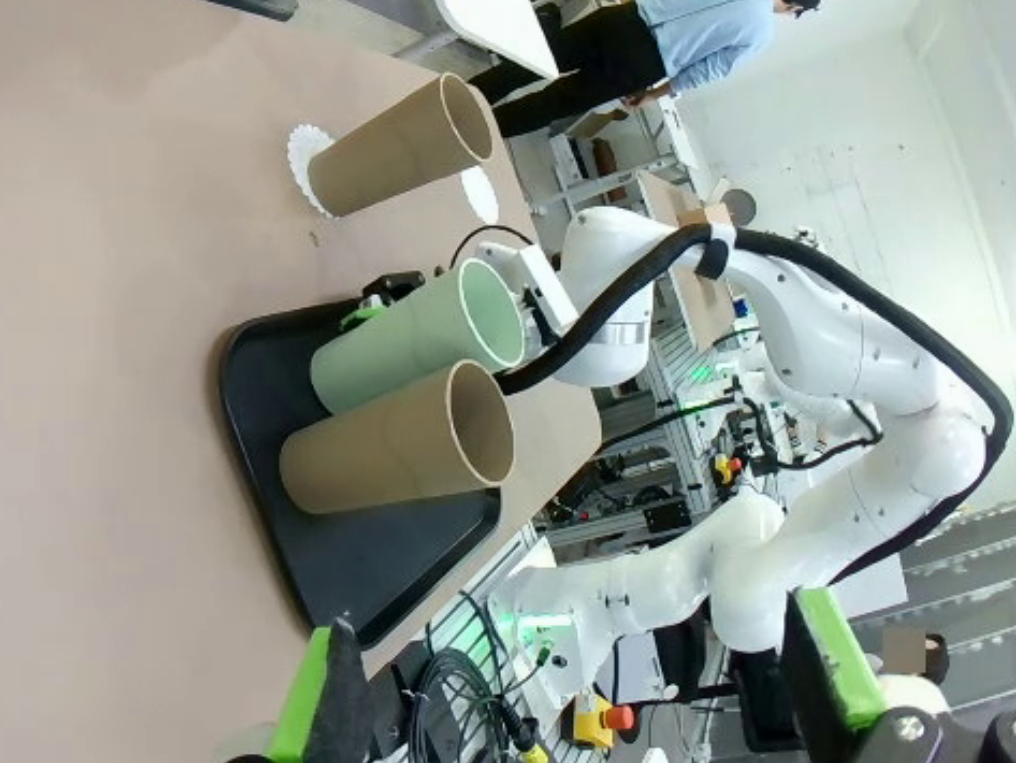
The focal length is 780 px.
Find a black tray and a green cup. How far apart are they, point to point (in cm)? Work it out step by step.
Black tray: pixel (364, 566), depth: about 61.4 cm
Green cup: pixel (456, 319), depth: about 55.9 cm
Offset in the image plane: about 21.0 cm
Depth offset = 61.4 - 55.9 = 5.5 cm
Straight-line distance = sqrt(offset in the image plane^2 + depth offset^2) = sqrt(21.0^2 + 5.5^2) = 21.7 cm
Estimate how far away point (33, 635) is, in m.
0.345
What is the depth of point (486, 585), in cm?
106.8
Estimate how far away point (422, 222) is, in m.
0.860
